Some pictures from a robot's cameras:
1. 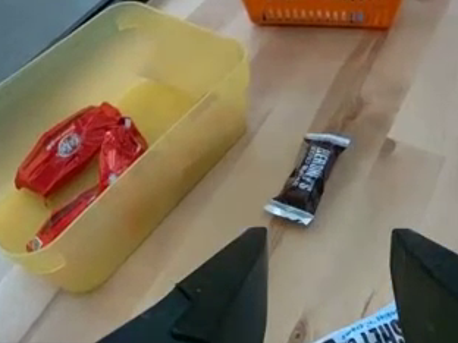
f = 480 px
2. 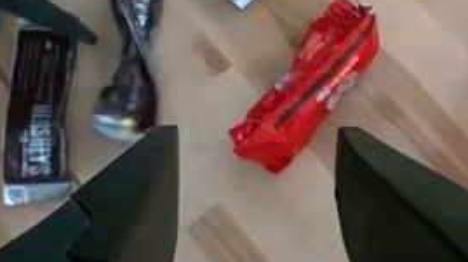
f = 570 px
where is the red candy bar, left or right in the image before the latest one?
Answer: Left.
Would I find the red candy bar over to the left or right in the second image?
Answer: Right.
